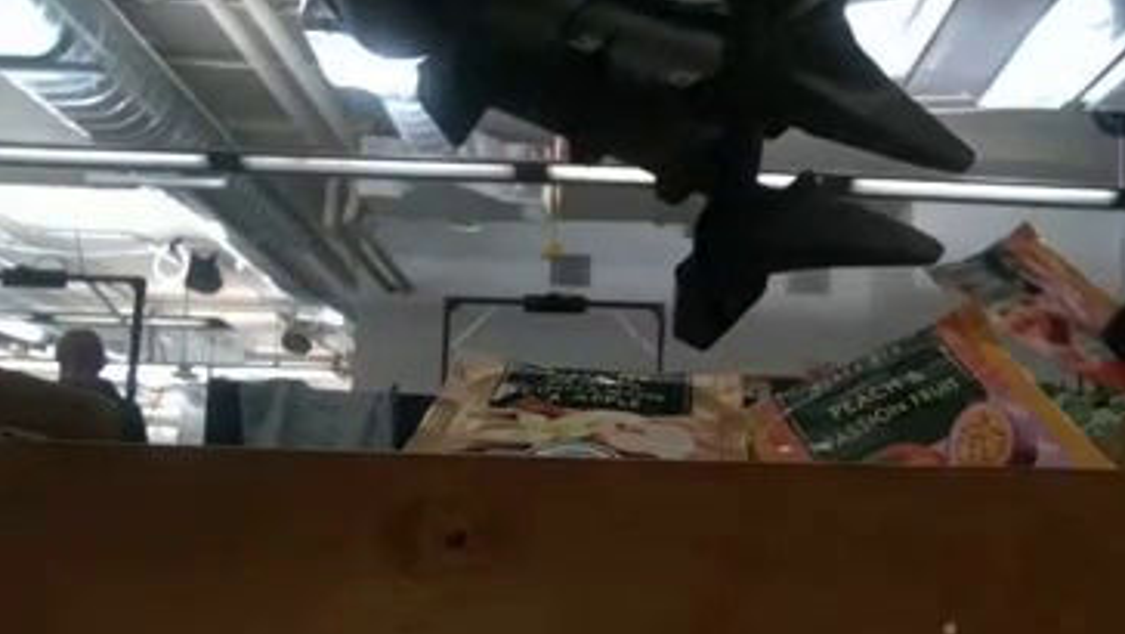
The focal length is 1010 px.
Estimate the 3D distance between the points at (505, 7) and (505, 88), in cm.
2.9
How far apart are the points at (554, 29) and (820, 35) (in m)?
0.101
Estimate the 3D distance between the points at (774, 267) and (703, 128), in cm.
6.0
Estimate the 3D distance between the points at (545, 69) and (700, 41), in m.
0.061
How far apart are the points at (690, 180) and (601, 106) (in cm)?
4.3
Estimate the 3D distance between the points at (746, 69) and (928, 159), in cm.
7.4
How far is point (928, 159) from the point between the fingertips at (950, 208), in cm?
2.3
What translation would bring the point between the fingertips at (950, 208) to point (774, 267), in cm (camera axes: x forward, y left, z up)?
3.0, 5.7, -1.5
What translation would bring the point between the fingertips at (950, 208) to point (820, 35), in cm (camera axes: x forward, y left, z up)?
-0.2, 4.5, 5.9
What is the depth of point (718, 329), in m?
0.436
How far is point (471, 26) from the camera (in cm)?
39.7
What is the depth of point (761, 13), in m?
0.338
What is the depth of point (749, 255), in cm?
37.9
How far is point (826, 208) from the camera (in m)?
0.385
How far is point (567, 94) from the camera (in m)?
0.384
